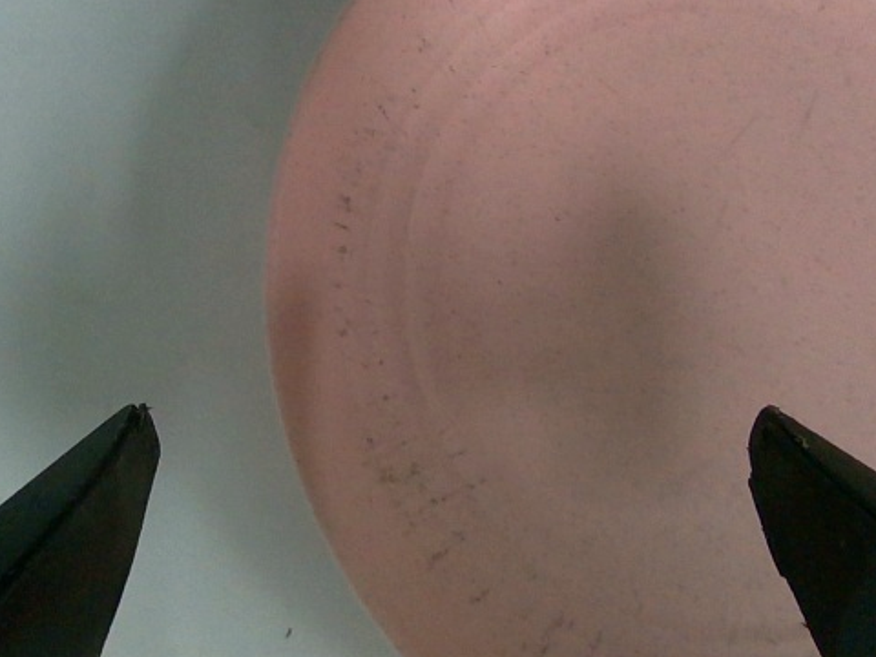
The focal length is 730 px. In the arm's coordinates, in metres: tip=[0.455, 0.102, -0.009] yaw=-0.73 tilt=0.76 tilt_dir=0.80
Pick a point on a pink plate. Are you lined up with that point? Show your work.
Pink plate: at (617, 192)
Spot straight below the gripper: (396, 420)
Error right in the picture ~ 0.056 m
Error up in the picture ~ 0.056 m
Picture right, in the arm's axes = (cos(yaw), sin(yaw)) = (cos(-0.73), sin(-0.73)) = (0.745, -0.667)
Picture up, in the arm's axes = (-sin(yaw), cos(yaw)) = (0.667, 0.745)
Move = error right * picture right + error up * picture up = 0.056 * (0.745, -0.667) + 0.056 * (0.667, 0.745) = (0.079, 0.004) m
New position = tip + move = (0.455, 0.102) + (0.079, 0.004) = (0.534, 0.106) m
Distance to move = sqrt(0.079**2 + 0.004**2) = 0.079 m
Lined up (within 0.02 m)? 0.079 >= 0.02, so no
